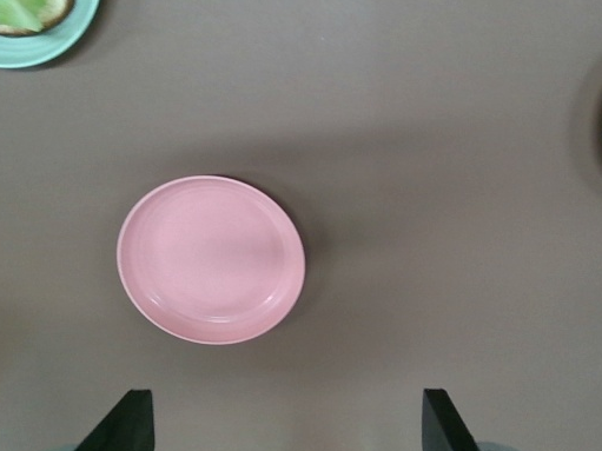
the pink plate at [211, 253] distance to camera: 50.5 cm
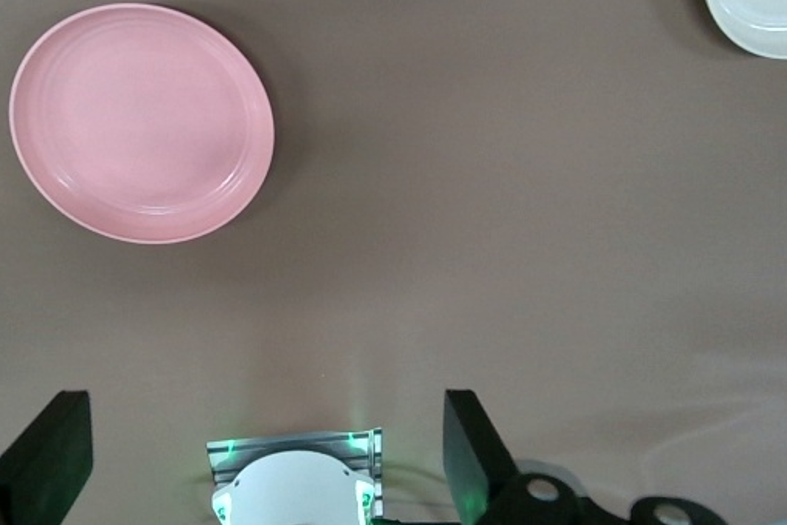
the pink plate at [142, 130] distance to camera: 47.7 cm
